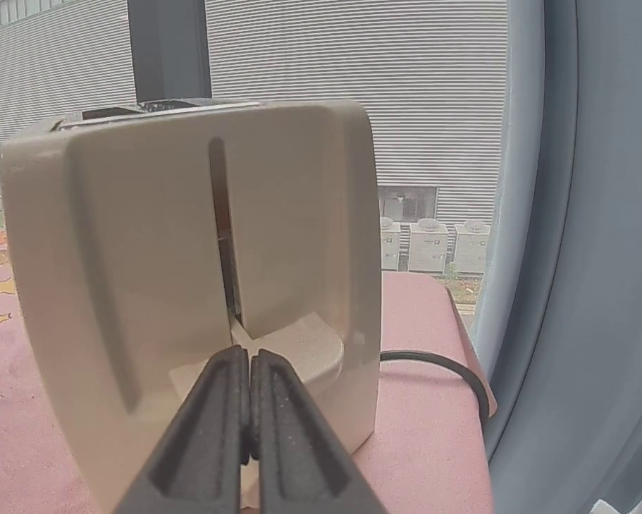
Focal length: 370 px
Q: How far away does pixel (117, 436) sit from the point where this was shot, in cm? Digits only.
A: 9.9
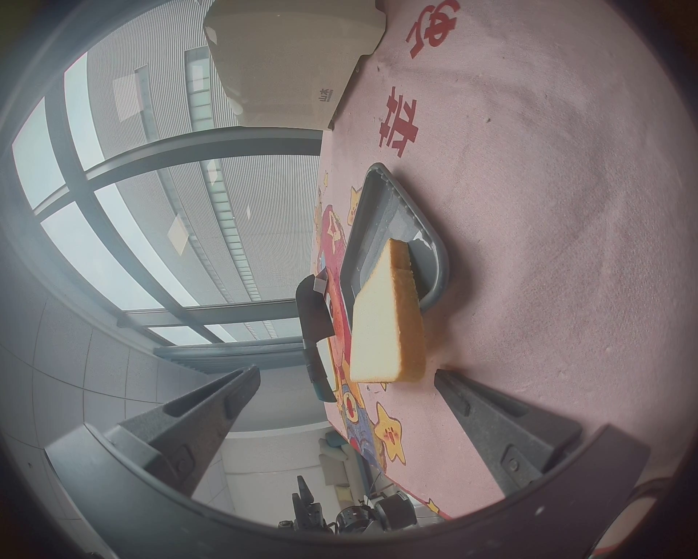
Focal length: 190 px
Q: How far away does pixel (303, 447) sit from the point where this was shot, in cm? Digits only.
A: 263.6
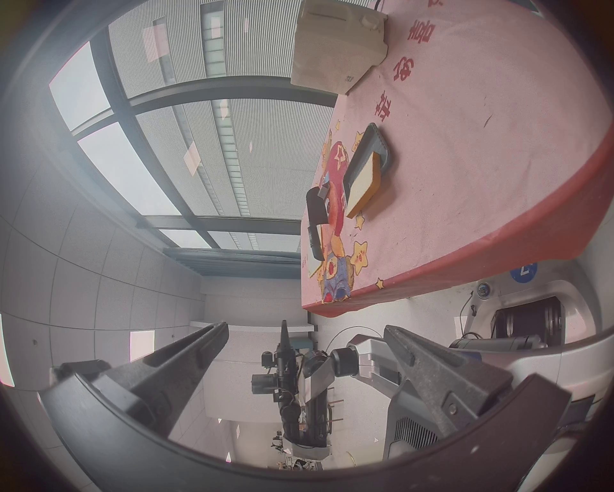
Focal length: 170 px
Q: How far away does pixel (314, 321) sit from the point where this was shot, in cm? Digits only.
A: 357.6
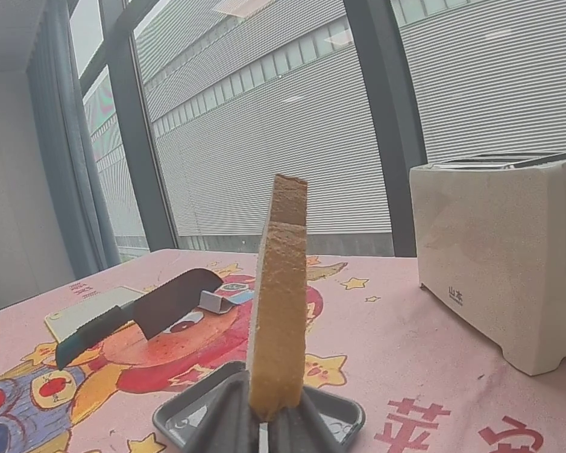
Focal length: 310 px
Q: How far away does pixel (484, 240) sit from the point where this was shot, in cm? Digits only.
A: 24.8
